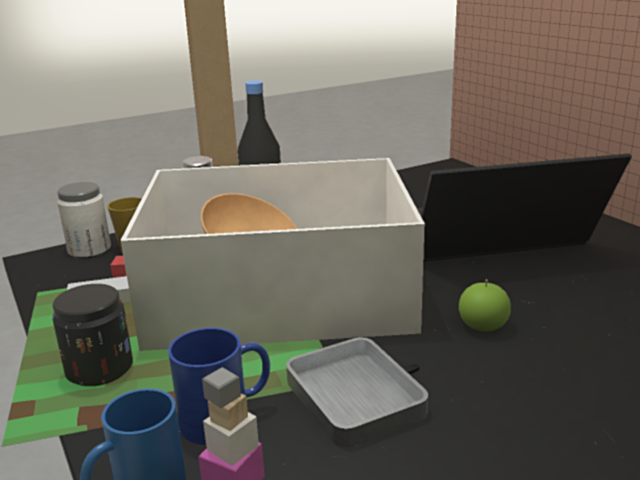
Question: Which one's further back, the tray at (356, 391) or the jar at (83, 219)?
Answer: jar

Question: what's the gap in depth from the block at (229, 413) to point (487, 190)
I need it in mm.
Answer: 467

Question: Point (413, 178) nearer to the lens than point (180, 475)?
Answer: No

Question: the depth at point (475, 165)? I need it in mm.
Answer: 1663

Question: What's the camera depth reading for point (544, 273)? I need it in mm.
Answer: 1128

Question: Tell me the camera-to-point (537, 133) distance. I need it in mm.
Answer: 1464

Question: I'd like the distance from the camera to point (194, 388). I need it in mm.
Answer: 739

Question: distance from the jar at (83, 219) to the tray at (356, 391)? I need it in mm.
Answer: 636

